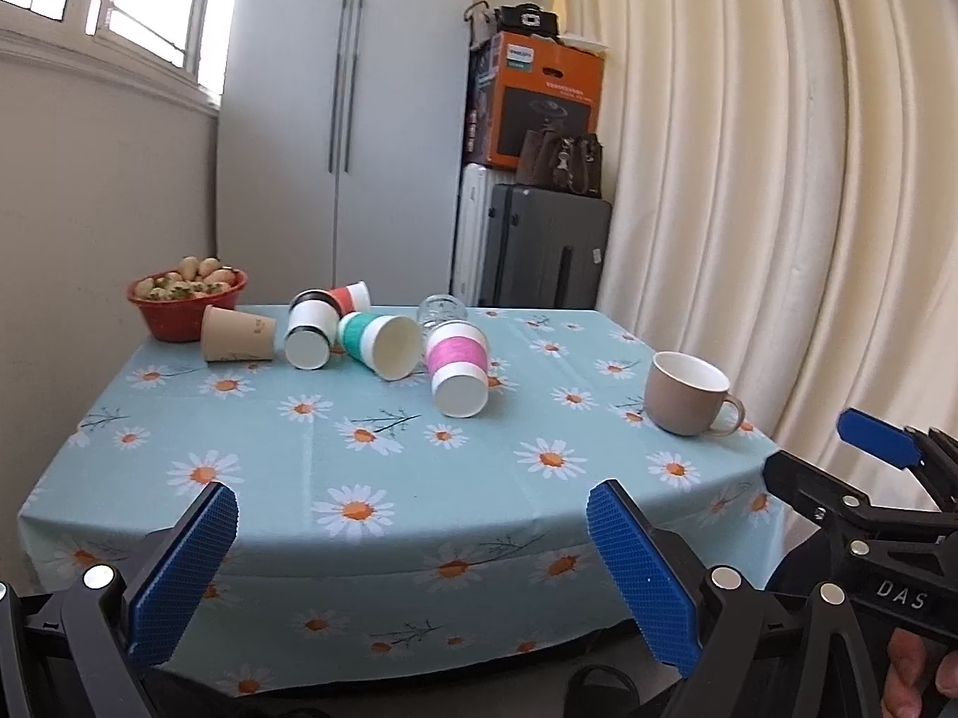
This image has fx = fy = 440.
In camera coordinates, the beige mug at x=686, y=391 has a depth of 396mm.
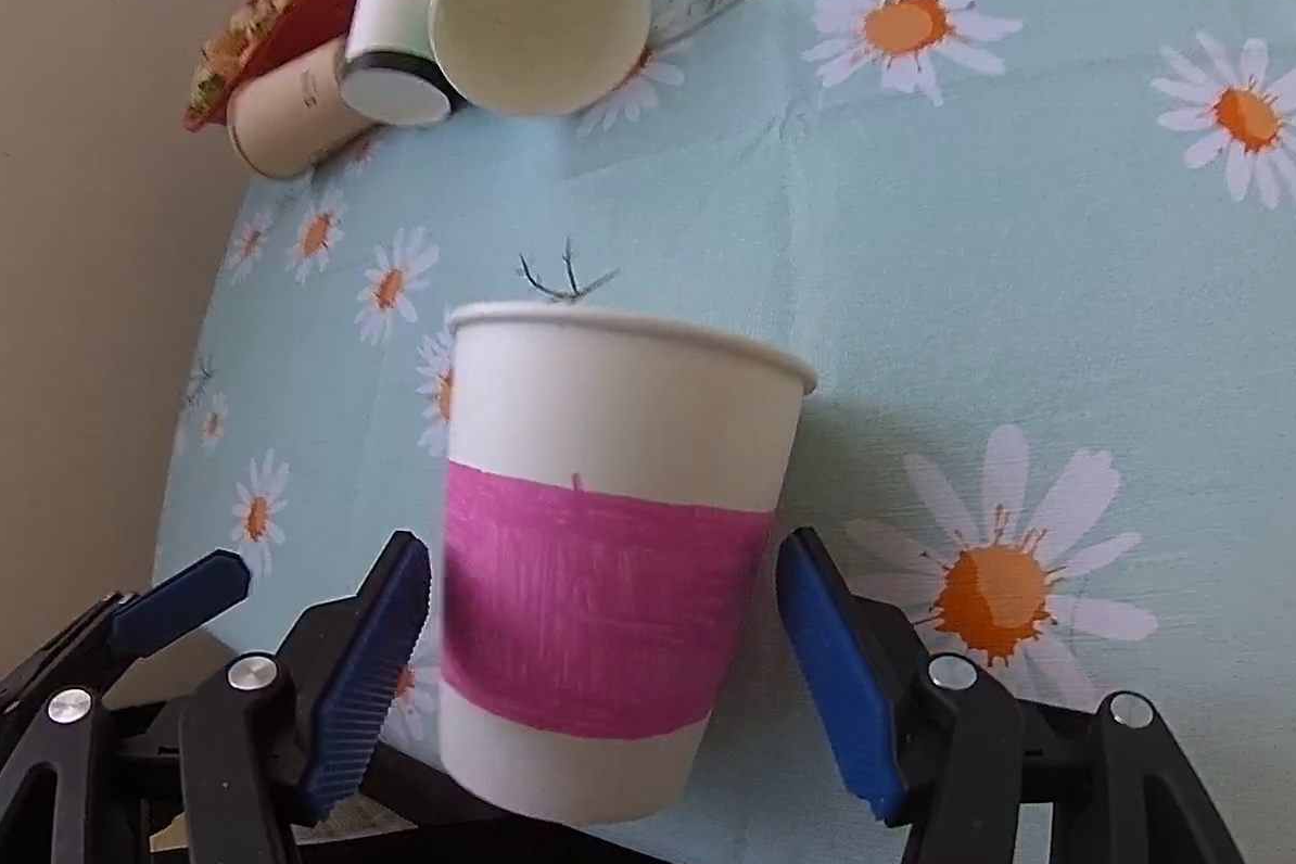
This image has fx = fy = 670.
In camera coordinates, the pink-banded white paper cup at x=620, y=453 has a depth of 102mm.
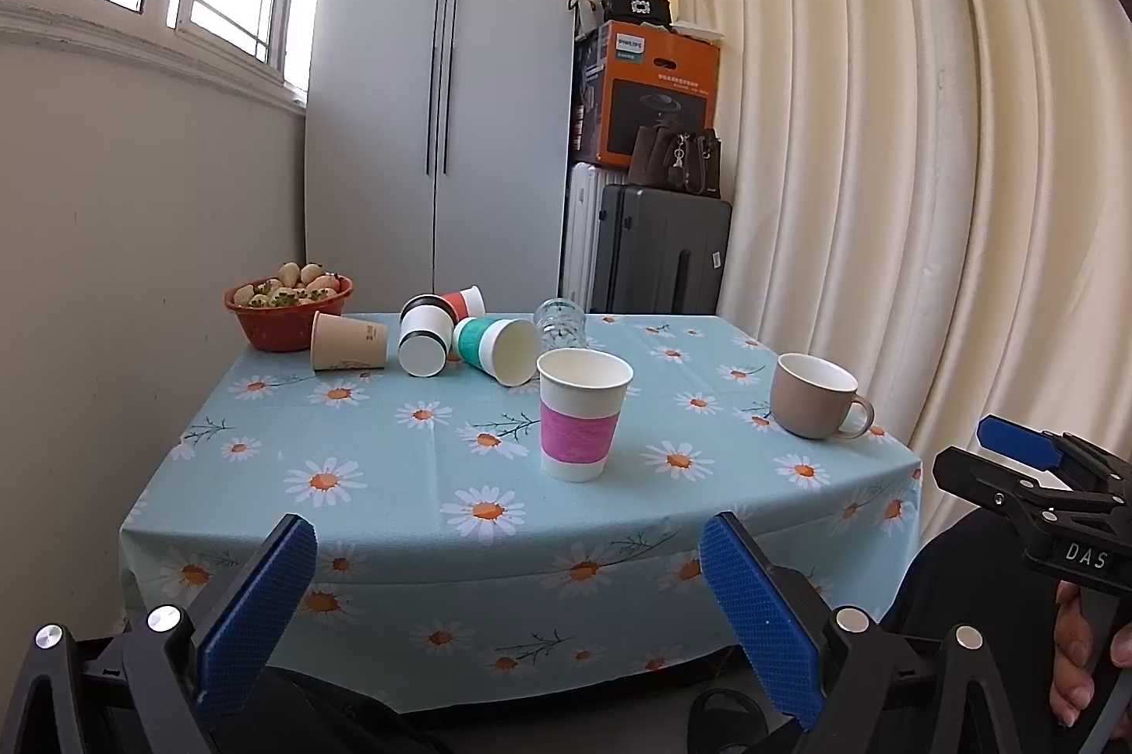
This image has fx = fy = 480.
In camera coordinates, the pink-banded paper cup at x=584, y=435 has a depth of 361mm.
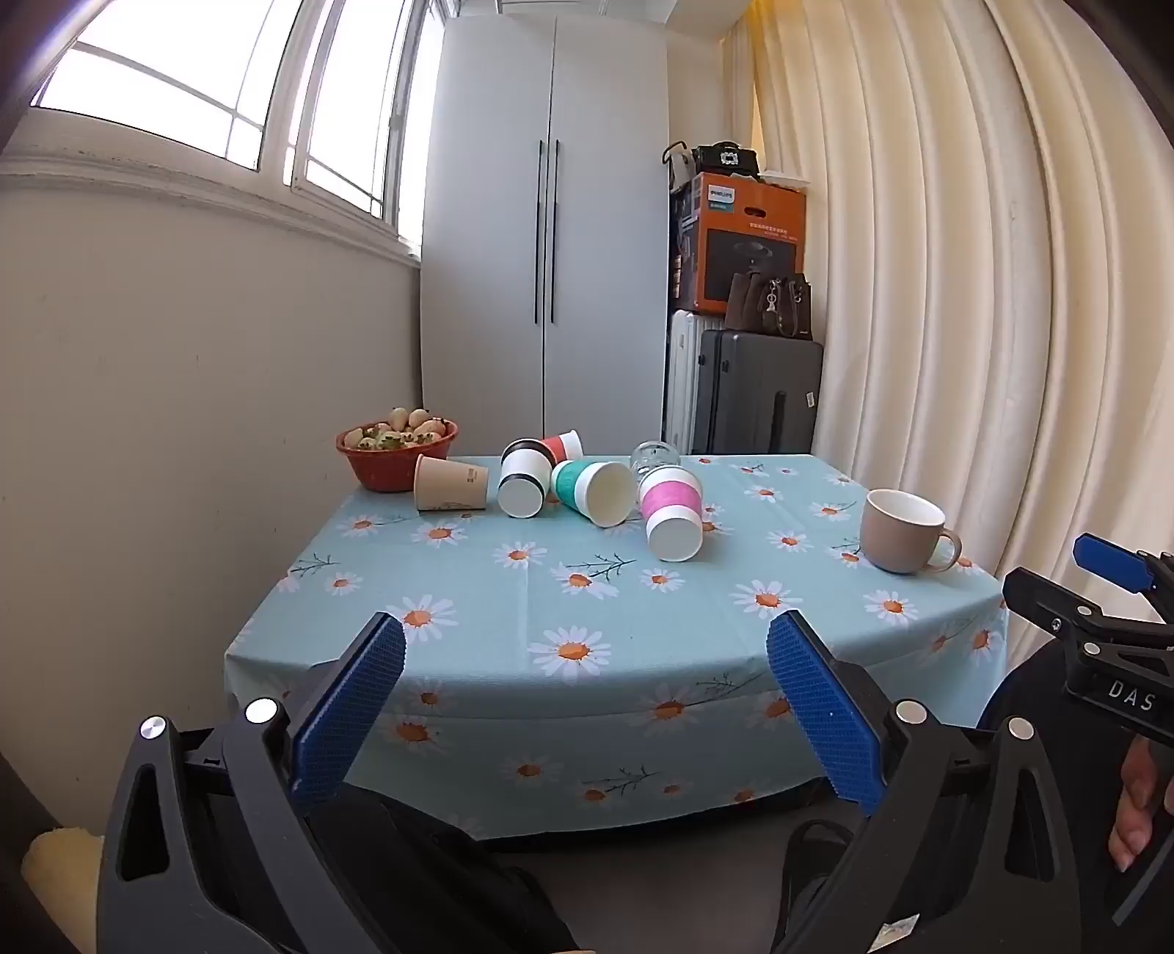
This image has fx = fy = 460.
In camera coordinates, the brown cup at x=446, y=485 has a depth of 522mm.
